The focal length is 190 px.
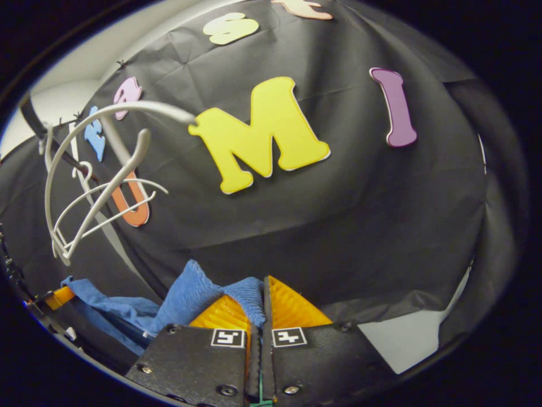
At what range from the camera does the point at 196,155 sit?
52.3cm

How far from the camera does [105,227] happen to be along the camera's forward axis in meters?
0.709

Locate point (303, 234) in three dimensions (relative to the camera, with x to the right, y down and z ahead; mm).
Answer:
(112, 121, 604)

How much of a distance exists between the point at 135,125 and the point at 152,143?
0.156 meters

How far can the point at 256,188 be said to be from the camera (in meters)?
0.544

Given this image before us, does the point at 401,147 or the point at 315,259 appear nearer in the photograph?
the point at 401,147

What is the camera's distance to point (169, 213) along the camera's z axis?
0.643 m

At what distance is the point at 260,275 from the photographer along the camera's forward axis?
0.706 m

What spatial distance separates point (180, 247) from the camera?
27.77 inches

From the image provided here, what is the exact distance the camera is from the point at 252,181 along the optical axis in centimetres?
53.1

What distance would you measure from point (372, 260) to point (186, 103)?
37.97 inches

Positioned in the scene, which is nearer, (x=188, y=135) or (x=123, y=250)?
(x=188, y=135)

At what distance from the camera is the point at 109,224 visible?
0.749 meters

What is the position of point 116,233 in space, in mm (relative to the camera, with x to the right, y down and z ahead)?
(-914, 198, 767)

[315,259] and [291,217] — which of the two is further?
[315,259]

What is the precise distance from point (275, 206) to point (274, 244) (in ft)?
0.554

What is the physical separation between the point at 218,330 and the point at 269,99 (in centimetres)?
53.3

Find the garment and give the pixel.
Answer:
[190, 290]
